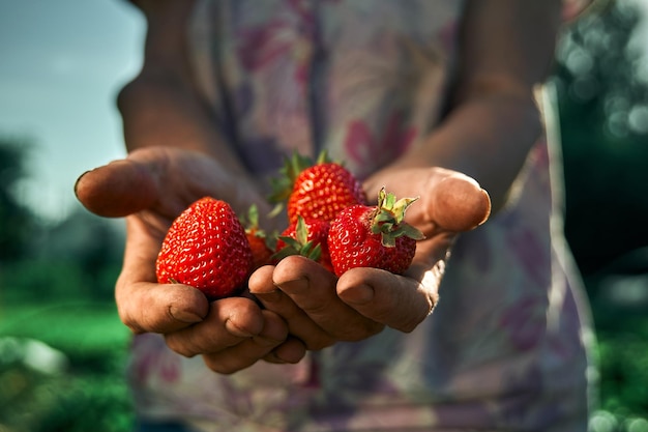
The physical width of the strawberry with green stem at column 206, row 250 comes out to 0.039 m.
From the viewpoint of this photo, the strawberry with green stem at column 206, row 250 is 0.532 m away.
